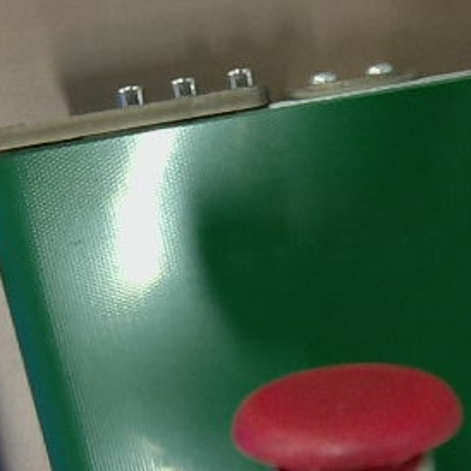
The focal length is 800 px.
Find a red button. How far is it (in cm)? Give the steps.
Pixel: (346, 425)
Opposite edges: (234, 426), (459, 426)
Apparent size = 459 − 234 = 225 px
Physical size ≈ 4.2 cm
Distance from the camera = focal length × physical size ÷ apparent size = 800 × 4.2 ÷ 225 = 14.9 cm
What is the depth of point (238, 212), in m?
0.209
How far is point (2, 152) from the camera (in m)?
0.202
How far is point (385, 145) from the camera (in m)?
0.207
